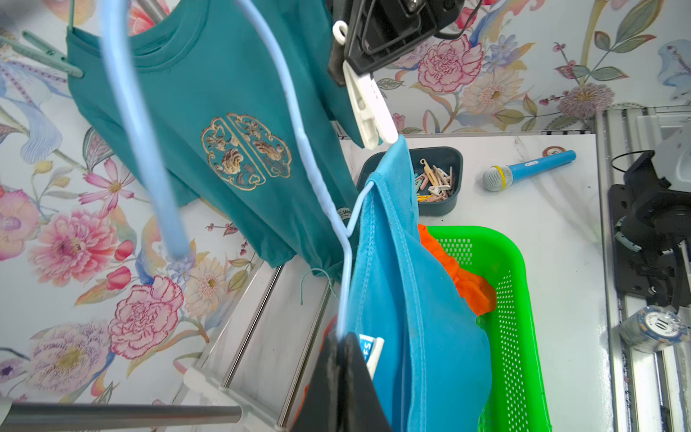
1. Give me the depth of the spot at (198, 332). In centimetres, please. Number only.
61
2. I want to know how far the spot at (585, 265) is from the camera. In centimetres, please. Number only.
40
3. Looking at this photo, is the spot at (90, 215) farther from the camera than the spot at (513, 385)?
Yes
